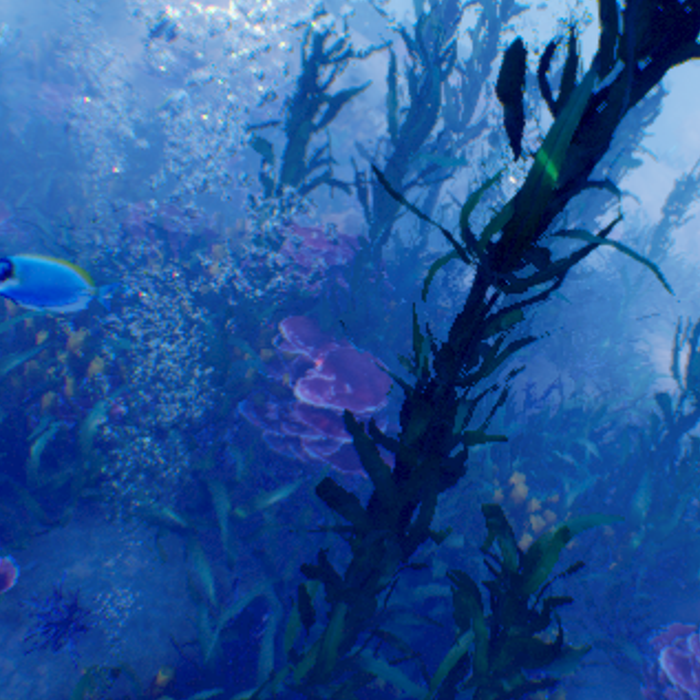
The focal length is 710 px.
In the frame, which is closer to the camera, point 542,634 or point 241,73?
point 542,634

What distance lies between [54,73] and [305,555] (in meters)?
11.8

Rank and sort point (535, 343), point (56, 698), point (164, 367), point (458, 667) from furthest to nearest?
point (535, 343) → point (164, 367) → point (56, 698) → point (458, 667)

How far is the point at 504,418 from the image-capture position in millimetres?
8551

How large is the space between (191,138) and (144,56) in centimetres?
199

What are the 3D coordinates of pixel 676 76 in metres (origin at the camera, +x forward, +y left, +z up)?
(32.88, -16.79, 14.11)

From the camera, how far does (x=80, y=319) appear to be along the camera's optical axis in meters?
7.93

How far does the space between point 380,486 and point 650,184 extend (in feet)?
76.7

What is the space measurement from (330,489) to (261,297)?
16.5 ft

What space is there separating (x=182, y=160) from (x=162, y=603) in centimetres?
973

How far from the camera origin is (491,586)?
3.50 m

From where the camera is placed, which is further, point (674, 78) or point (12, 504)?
point (674, 78)

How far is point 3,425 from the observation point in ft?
21.7

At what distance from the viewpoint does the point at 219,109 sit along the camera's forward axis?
1517 centimetres

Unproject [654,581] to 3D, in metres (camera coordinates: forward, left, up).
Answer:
(7.17, -3.25, -2.46)

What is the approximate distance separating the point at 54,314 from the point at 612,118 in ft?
20.7

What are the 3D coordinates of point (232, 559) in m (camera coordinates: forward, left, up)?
(6.15, 0.86, -1.67)

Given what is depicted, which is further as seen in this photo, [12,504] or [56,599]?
[12,504]

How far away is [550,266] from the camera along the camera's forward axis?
2.95 metres

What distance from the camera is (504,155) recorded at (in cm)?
874

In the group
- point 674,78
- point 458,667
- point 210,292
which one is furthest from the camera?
point 674,78

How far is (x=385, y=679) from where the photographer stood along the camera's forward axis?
6.32 metres

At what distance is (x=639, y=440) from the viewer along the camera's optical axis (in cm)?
768
